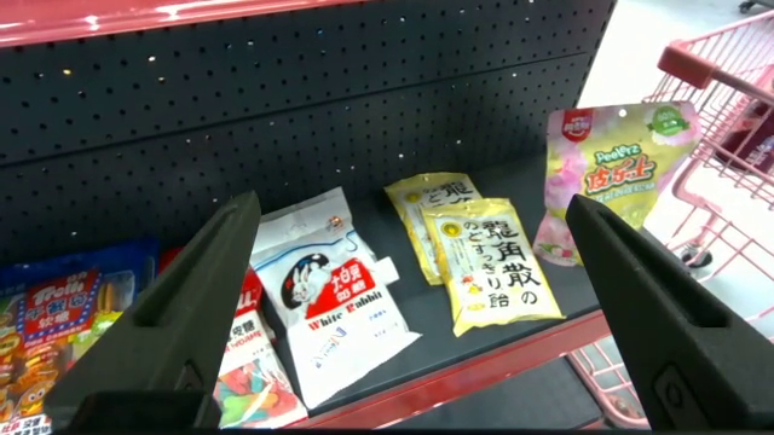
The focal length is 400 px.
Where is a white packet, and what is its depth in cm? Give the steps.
Position in the image: (312, 264)
Edges: (280, 216), (364, 374)
Apparent span = sqrt((364 - 280)^2 + (374 - 216)^2) = 179 px
Real span: about 21.5 cm
Distance from the camera = focal length * real span / apparent span = 400 * 21.5 / 179 = 48.0 cm
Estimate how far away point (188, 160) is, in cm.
47.6
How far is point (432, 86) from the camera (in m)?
0.53
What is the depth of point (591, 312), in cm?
48.3
